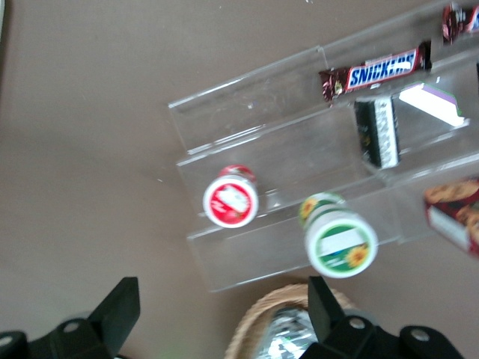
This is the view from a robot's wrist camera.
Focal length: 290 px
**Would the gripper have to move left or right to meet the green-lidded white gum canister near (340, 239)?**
right

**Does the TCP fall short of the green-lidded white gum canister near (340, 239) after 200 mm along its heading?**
No

